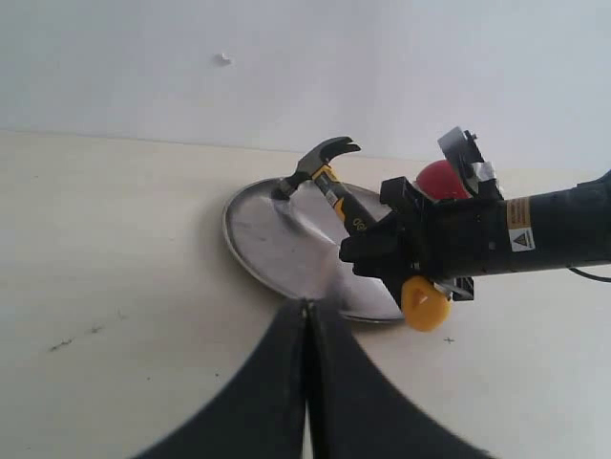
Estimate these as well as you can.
- the plate seen at [265, 240] depth: 20 inches.
- point [520, 245] distance from viewpoint: 12 inches.
- point [62, 315] depth value: 14 inches.
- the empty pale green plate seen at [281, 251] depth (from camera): Empty pale green plate not found.
